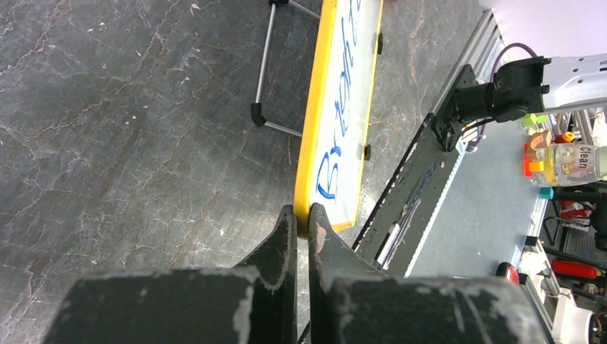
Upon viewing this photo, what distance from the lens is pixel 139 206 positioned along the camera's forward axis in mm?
263

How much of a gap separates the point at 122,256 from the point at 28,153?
0.331 feet

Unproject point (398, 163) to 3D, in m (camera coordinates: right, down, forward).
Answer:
(0.141, -0.015, 0.485)

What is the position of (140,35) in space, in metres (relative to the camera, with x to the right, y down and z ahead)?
(-0.146, -0.120, 0.267)

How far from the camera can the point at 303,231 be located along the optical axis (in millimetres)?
107

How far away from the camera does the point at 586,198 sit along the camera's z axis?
3488 mm

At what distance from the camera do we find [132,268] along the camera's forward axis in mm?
259

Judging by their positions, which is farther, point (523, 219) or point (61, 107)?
point (523, 219)

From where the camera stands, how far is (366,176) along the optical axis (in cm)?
43.8

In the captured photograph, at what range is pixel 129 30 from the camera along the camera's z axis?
0.857 feet

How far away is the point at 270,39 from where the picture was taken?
34.7cm

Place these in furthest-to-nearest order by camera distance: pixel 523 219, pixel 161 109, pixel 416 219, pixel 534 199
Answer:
pixel 534 199 > pixel 523 219 > pixel 416 219 > pixel 161 109

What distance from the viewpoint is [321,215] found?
126mm

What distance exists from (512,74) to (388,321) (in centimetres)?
58.5

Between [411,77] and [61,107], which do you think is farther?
[411,77]

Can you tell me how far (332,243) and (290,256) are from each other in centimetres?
1.5

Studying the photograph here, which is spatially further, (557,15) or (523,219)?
(523,219)

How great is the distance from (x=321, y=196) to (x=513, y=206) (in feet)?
2.612

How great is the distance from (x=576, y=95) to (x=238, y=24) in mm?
482

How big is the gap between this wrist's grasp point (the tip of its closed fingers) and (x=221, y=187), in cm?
18.0

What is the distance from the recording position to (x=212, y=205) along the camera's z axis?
303 mm

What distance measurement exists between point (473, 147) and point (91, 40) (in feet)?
2.101

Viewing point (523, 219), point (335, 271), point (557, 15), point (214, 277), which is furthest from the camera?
point (523, 219)

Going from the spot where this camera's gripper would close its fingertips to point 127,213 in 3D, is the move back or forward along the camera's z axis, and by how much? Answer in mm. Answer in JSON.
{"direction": "forward", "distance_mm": 109}

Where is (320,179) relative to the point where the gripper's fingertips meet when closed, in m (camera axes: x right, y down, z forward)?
(0.008, -0.016, -0.002)

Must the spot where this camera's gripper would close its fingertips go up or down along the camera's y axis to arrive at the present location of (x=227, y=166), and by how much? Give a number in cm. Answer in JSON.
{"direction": "up", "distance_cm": 2.5}

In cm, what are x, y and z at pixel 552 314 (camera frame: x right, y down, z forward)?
(69.4, 40.0, 87.0)
